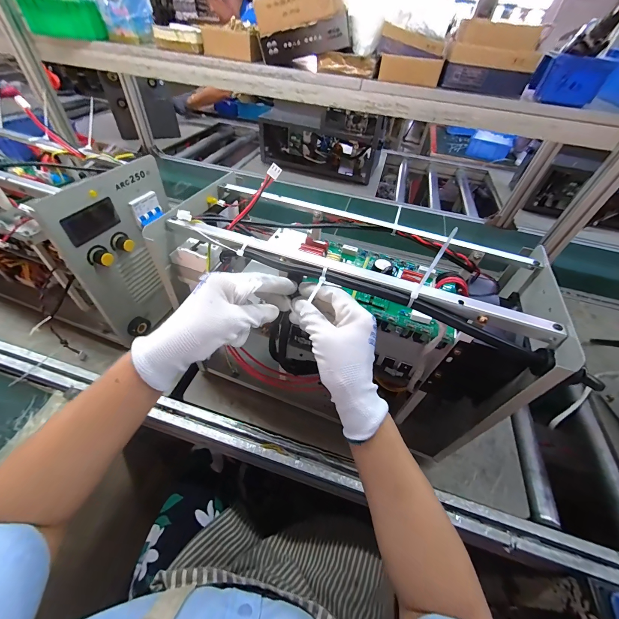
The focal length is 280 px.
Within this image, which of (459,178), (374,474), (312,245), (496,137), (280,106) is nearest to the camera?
(374,474)

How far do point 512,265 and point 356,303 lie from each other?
27.0cm

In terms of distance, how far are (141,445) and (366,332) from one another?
0.762 meters

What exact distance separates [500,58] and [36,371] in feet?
3.570

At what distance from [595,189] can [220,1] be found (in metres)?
1.791

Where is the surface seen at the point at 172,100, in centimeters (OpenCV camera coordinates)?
(-69.7, -106.2, 140.5)

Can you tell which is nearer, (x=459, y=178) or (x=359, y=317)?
(x=359, y=317)

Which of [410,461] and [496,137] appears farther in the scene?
[496,137]

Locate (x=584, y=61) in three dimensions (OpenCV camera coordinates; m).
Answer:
(0.510, -0.462, 0.513)

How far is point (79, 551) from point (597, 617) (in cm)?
82.7

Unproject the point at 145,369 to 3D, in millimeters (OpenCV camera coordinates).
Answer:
(-142, 52, 238)

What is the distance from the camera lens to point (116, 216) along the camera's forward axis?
1.409 ft

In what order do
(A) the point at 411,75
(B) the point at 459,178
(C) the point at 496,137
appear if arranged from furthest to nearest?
(C) the point at 496,137 → (B) the point at 459,178 → (A) the point at 411,75

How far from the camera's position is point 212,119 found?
1736 millimetres

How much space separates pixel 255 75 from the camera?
0.661 m

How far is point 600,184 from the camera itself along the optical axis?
23.79 inches

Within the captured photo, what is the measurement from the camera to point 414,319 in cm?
32.2

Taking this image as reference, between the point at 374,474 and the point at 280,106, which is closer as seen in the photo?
the point at 374,474

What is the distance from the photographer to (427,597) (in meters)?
0.230

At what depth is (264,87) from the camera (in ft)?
2.219

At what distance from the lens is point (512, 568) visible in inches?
19.65

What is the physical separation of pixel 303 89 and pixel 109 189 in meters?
0.522

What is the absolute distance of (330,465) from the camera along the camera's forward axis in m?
0.446
